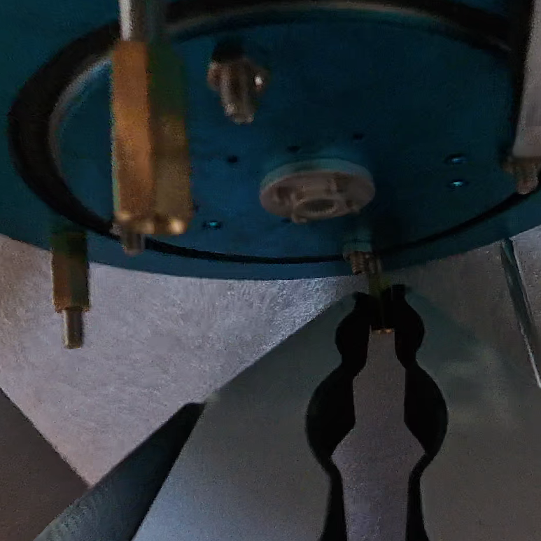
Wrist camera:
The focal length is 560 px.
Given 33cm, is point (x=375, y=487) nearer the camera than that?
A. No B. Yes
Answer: B
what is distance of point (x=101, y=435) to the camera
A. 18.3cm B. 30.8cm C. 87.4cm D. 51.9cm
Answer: A
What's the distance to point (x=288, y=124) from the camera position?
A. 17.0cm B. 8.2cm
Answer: B
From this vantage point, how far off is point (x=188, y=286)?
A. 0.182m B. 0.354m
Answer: A
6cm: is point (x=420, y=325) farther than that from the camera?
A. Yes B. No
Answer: A
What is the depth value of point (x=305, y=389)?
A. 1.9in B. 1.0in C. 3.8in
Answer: C
